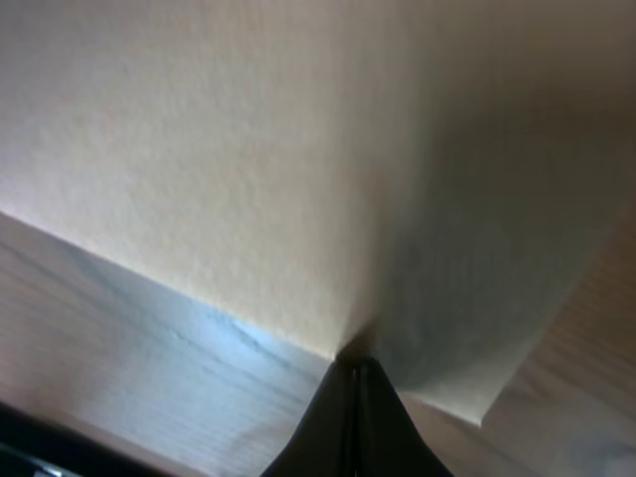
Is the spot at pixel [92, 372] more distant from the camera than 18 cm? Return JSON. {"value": true}
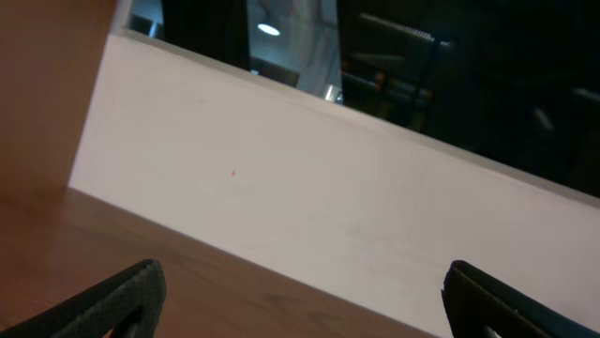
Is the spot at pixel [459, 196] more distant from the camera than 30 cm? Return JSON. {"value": true}
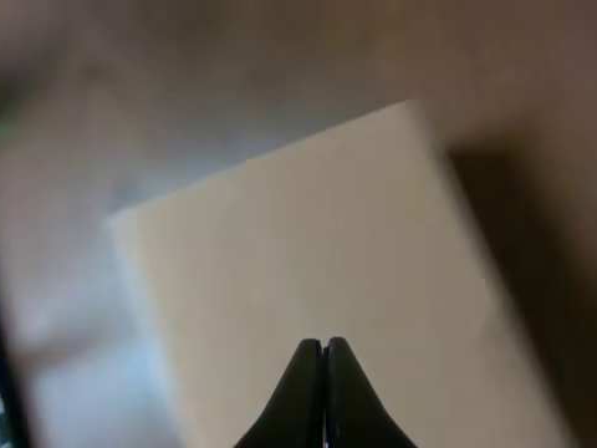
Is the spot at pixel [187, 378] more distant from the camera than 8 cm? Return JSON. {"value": true}
